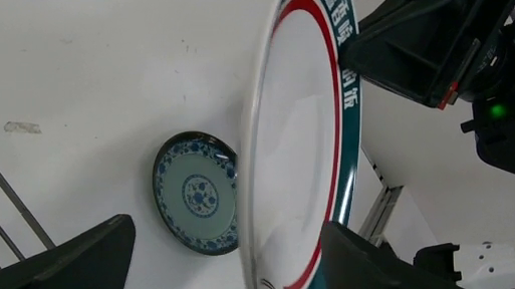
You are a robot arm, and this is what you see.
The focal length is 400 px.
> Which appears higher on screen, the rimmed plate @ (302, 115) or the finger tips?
the rimmed plate @ (302, 115)
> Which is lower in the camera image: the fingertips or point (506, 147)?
the fingertips
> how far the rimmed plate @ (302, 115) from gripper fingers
~8.3 cm
